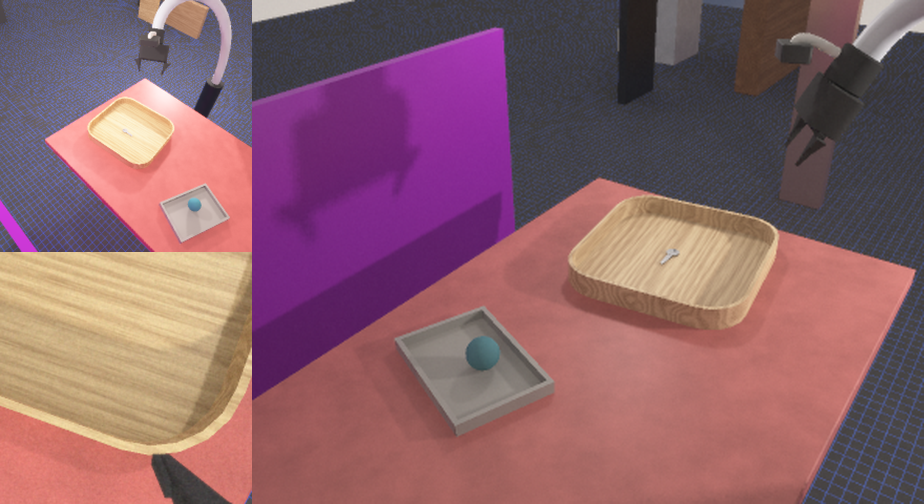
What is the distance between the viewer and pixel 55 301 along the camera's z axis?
1.050ft

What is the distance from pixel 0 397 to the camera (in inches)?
11.02

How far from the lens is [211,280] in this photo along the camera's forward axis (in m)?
0.332

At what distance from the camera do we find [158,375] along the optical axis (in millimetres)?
324
